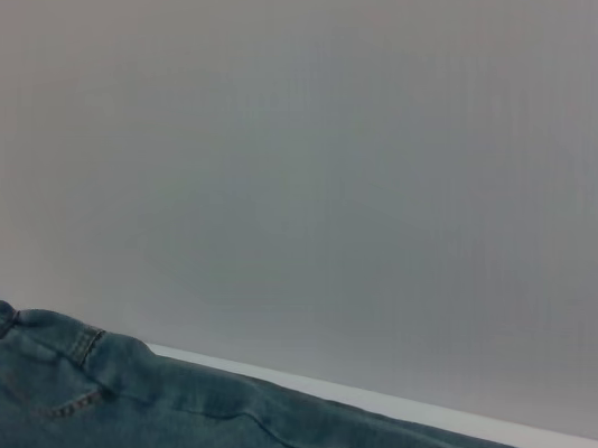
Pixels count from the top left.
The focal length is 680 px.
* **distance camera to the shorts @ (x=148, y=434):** 38.8 cm
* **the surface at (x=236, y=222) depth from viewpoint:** 44.9 cm
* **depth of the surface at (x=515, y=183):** 34.9 cm
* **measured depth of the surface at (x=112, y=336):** 52.4 cm
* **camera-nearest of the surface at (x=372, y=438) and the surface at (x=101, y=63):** the surface at (x=372, y=438)
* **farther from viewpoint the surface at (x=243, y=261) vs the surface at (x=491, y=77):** the surface at (x=243, y=261)
